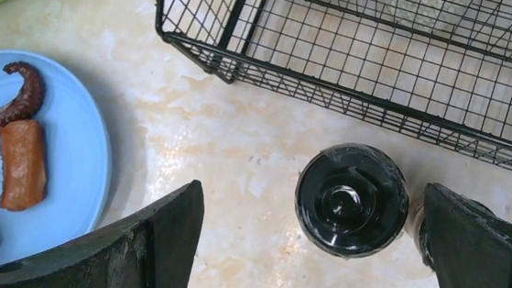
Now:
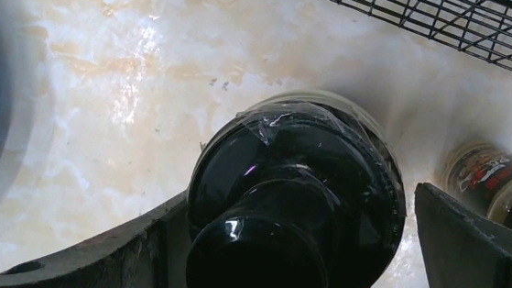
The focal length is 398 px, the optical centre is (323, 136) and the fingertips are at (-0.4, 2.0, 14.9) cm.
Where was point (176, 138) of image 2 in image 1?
[225, 197]
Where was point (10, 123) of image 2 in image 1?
[117, 189]
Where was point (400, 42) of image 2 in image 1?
[370, 130]
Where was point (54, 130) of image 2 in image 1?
[144, 193]
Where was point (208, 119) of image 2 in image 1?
[247, 183]
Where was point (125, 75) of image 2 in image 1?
[195, 156]
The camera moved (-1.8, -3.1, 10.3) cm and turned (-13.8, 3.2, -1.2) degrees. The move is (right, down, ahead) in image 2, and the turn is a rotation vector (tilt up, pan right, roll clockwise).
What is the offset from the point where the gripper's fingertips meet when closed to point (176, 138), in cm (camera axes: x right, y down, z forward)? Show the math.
Same point in image 1: (225, 197)
Lens distortion: small
Without the rotation = (225, 197) rotated by (13.8, -3.2, 1.2) degrees = (202, 98)
Shift in y = 98 - 138 = -40 px
Pixels from centre = 98 - 136 = -38 px
Depth = (focal length × move down - pixels from centre × move ahead) / shift = (398 × (-3.1) - (-38) × 10.3) / (-40) = (-1233.8 - (-391.4)) / (-40) = -842.4 / (-40) = 21.1 cm
Right of the camera = (x - centre x) × depth / focal length = (176 - 323) × 21.1 / 398 = -7.8 cm
Down from the camera = (y - centre y) × depth / focal length = (138 - 136) × 21.1 / 398 = 0.1 cm
Offset = (right, down, depth) - fingertips = (-7.8, 0.1, 21.1) - (-0.4, 2.0, 14.9) = (-7.4, -1.9, 6.2) cm
Would the fingertips close on that exact spot? no
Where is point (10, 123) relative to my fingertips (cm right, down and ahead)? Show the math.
Same point in image 1: (117, 189)
Lens distortion: small
Without the rotation = (117, 189) rotated by (13.8, -3.2, 1.2) degrees = (88, 88)
Shift in x = 88 - 10 = 78 px
Pixels from centre = 88 - 323 = -235 px
Depth = (focal length × move right - pixels from centre × move ahead) / shift = (398 × (-1.8) - (-235) × 10.3) / 78 = (-716.4 - (-2420.5)) / 78 = 1704.1 / 78 = 21.8 cm
Right of the camera ≈ -17.4 cm
Down from the camera ≈ -0.7 cm
Offset = (right, down, depth) - fingertips = (-17.4, -0.7, 21.8) - (-0.4, 2.0, 14.9) = (-17.0, -2.7, 6.9) cm
Would the fingertips close on that exact spot? no
